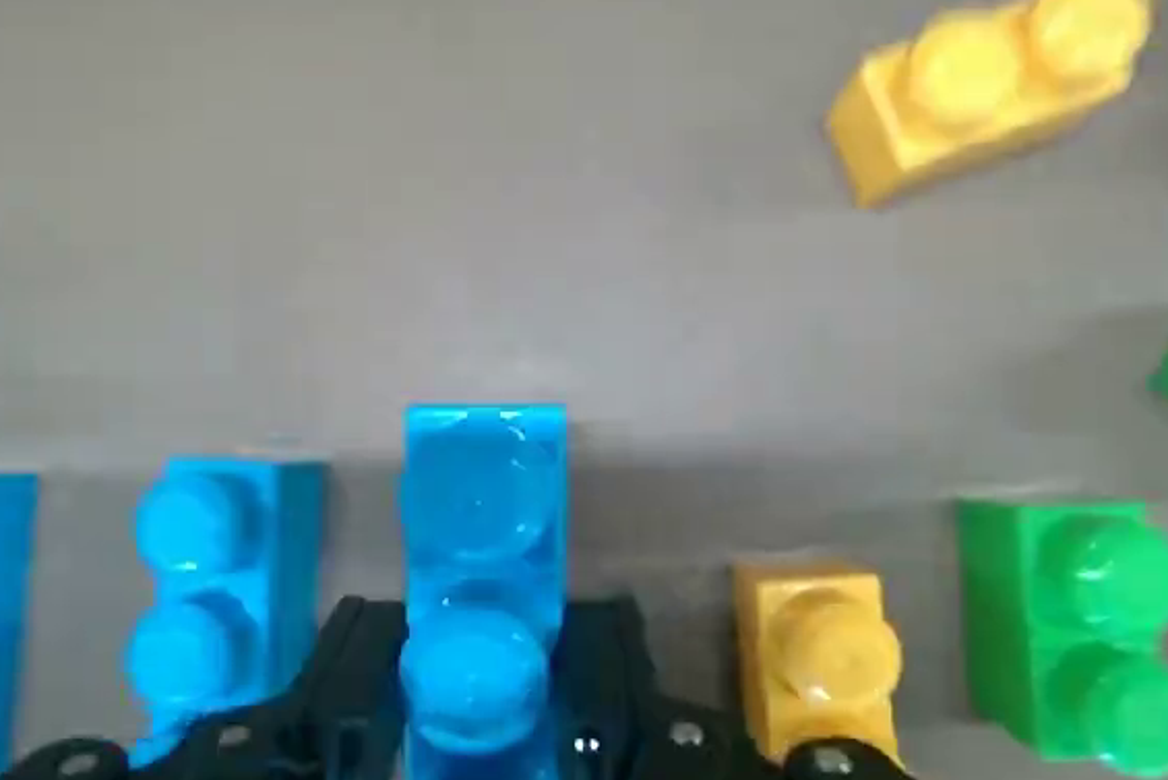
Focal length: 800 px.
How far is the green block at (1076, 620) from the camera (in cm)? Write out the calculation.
Physical size ≈ 6.0 cm
Edges: (1070, 505), (1084, 757)
Apparent size = √((1084 − 1070)² + (757 − 505)²) = 252 px
Depth = focal length × physical size / apparent size = 800 × 6.0 / 252 = 19.0 cm
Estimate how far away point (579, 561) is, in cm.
24.2
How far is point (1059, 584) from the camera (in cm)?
19.1
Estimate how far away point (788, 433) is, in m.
0.24
